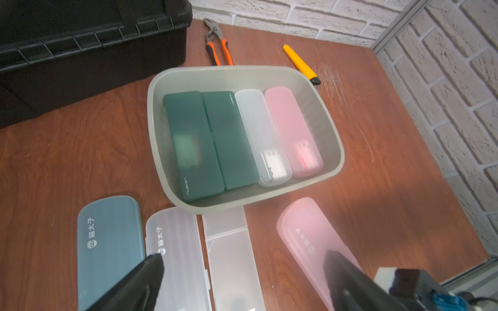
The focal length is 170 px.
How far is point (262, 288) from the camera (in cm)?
28.4
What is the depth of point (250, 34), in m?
0.52
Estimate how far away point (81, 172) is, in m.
0.28
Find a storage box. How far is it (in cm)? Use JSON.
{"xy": [223, 78], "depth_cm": 37.3}
